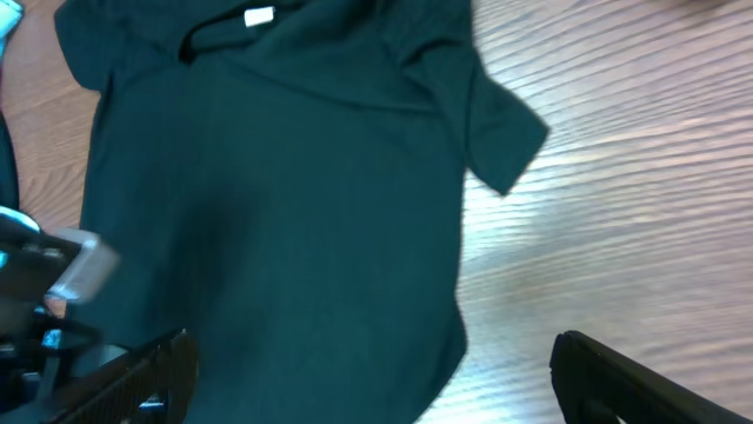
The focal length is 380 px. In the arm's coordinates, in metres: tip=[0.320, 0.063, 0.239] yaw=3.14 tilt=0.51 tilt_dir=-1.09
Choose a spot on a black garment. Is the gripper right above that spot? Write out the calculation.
Black garment: pixel (291, 133)
Spot straight below the gripper: (445, 256)
Offset right in the image ≈ -0.151 m
Offset up in the image ≈ 0.116 m
Image right, in the arm's axes = (cos(yaw), sin(yaw)) = (cos(3.14), sin(3.14)) = (-1.000, 0.002)
Image up, in the arm's axes = (-sin(yaw), cos(yaw)) = (-0.002, -1.000)
Move = offset right × image right + offset up × image up = -0.151 × (-1.000, 0.002) + 0.116 × (-0.002, -1.000) = (0.151, -0.116) m
Goal = tip + move = (0.320, 0.063) + (0.151, -0.116) = (0.471, -0.053) m
Length of the move = √(0.151² + (-0.116)²) = 0.190 m
Lined up (within 0.02 m)? 0.190 ≥ 0.02, so no
